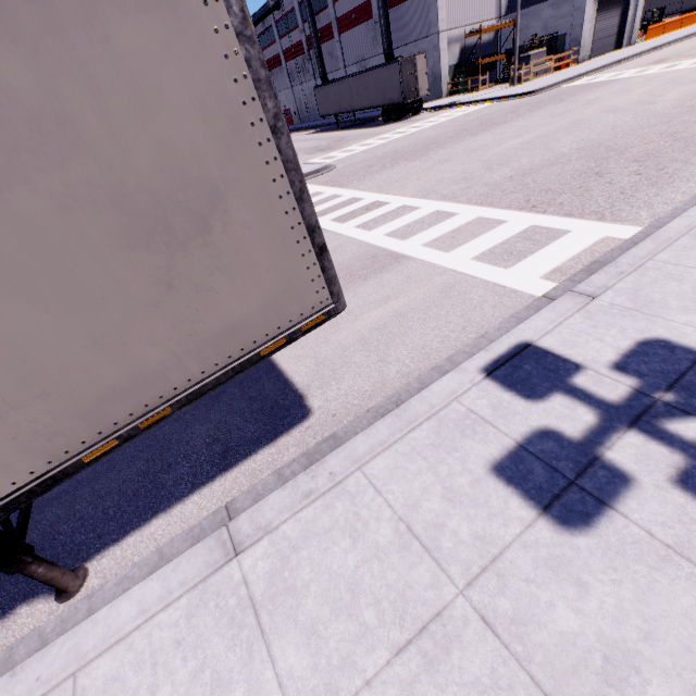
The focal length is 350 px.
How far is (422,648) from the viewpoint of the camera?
2.17m

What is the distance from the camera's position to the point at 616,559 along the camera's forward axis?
7.57 ft

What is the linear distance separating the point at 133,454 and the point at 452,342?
4519 millimetres

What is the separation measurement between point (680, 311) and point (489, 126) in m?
17.6

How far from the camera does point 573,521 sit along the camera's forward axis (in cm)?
254

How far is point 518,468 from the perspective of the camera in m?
2.95

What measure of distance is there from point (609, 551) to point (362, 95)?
124 ft

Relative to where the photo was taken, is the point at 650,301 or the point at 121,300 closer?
the point at 121,300

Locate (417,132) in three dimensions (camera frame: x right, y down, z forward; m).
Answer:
(4.31, -13.47, 21.72)

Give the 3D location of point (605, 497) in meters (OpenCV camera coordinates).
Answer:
(1.93, 1.12, 2.62)

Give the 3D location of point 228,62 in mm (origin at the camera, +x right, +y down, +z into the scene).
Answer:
(-727, -1743, 2125)

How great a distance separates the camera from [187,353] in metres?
2.73

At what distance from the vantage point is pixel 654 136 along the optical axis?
33.5 ft

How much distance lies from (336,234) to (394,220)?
1.62m

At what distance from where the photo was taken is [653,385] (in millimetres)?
3289

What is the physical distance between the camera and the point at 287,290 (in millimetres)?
2961

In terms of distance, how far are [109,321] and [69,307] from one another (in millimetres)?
227

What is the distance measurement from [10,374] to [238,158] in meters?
2.01

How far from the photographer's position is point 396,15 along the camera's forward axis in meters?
33.5

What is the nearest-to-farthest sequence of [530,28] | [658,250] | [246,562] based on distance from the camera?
1. [246,562]
2. [658,250]
3. [530,28]

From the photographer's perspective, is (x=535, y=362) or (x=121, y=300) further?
(x=535, y=362)

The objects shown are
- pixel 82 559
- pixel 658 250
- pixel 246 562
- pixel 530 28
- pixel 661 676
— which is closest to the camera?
pixel 661 676

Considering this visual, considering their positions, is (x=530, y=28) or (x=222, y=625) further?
(x=530, y=28)
